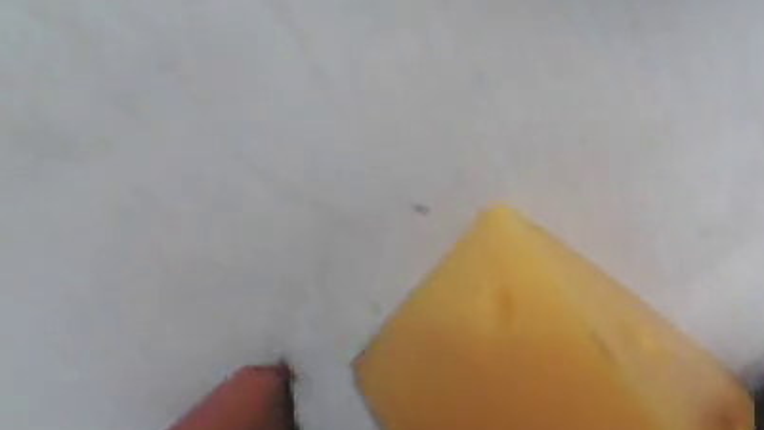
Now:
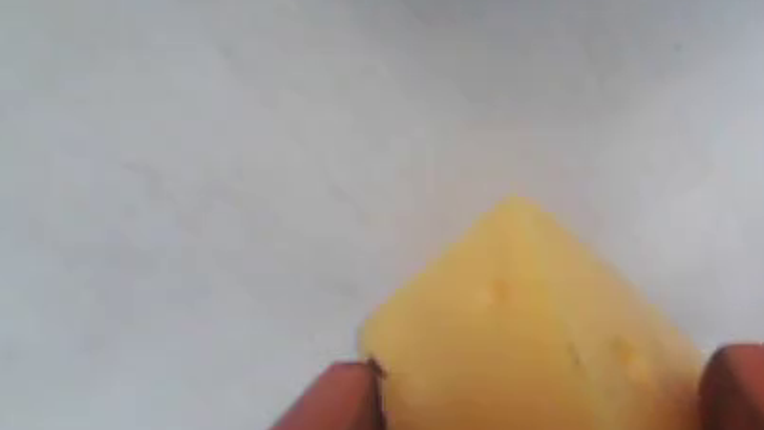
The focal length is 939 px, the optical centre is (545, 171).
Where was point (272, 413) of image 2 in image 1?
[210, 359]
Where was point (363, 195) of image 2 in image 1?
[354, 103]
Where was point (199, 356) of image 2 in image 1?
[126, 282]
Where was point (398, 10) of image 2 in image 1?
out of view
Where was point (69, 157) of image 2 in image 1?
out of view
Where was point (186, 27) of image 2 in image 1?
out of view
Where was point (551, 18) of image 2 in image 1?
out of view
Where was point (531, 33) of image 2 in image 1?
out of view
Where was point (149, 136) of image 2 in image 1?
out of view
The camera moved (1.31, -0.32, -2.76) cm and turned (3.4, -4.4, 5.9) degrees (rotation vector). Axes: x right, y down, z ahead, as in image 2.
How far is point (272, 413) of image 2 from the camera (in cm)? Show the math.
Match in image 1: (210, 359)
Lens distortion: small
Without the rotation = (210, 359) rotated by (-3.4, 4.4, -5.9) degrees = (308, 442)
Parallax in x = 308 - 272 = 36 px
Pixels from centre = 308 - 545 = -237 px
Depth = (focal length * move right - pixels from centre * move ahead) / parallax = (939 * 1.31 - (-237) * (-2.76)) / 36 = (1230.09 - 654.12) / 36 = 575.97 / 36 = 16.0 cm
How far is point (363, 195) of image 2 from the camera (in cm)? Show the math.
Match in image 1: (354, 103)
Lens distortion: small
Without the rotation = (354, 103) rotated by (-3.4, 4.4, -5.9) degrees = (425, 175)
Parallax in x = 425 - 363 = 62 px
Pixels from centre = 425 - 545 = -120 px
Depth = (focal length * move right - pixels from centre * move ahead) / parallax = (939 * 1.31 - (-120) * (-2.76)) / 62 = (1230.09 - 331.2) / 62 = 898.89 / 62 = 14.5 cm
